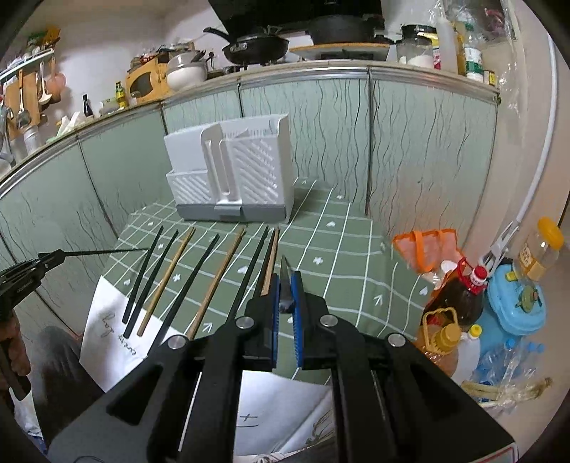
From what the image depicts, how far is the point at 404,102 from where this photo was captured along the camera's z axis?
48.7 cm

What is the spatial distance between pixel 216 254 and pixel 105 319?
22.5 cm

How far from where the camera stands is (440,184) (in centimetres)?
57.4

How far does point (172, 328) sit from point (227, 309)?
7.9 cm

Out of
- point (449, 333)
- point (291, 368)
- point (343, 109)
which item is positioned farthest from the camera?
point (343, 109)

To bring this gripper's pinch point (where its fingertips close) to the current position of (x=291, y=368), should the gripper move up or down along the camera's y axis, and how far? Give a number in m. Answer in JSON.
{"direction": "down", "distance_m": 0.109}

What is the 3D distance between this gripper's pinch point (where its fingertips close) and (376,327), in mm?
178

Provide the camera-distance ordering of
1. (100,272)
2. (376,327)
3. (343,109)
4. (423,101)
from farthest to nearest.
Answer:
1. (100,272)
2. (343,109)
3. (423,101)
4. (376,327)

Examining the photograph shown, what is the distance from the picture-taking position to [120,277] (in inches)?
12.36

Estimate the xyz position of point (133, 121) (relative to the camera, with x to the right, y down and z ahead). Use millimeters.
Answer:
(-648, -457, 702)

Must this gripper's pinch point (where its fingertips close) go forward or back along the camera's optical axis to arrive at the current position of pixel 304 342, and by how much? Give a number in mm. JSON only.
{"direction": "back", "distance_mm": 56}

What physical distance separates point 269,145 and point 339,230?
185mm

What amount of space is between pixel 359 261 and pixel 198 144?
1.087 ft

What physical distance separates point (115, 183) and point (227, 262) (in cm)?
74.9

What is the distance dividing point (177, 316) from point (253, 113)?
696mm

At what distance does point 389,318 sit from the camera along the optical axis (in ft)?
0.809

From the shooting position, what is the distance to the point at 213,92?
0.698 meters

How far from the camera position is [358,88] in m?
0.529

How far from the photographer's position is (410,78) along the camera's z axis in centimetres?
43.6

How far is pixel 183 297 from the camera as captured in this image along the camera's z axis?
0.908 feet

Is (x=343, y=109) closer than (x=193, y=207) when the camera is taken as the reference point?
No

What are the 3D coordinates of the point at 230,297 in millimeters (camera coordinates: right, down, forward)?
(-70, 93, 277)

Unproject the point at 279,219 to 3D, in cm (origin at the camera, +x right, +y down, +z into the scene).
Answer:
(-0.7, -1.5, 39.4)

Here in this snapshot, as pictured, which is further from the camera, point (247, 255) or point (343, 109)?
point (343, 109)

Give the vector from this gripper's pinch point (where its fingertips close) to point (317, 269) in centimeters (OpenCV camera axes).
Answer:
(4.7, 2.2, 17.4)

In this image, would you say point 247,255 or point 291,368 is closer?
point 291,368

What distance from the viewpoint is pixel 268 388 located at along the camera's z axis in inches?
7.07
